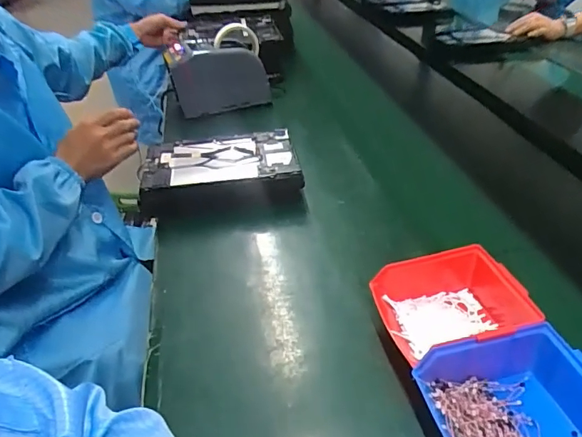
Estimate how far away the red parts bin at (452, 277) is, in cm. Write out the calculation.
Edges: (382, 321), (514, 276)
Actual size ≈ 14.8 cm
Size in pixels = √((514 - 382)² + (321 - 276)²) = 139 px
Focal length ≈ 460 px
Depth = focal length · actual size / size in pixels = 460 · 14.8 / 139 = 49.0 cm
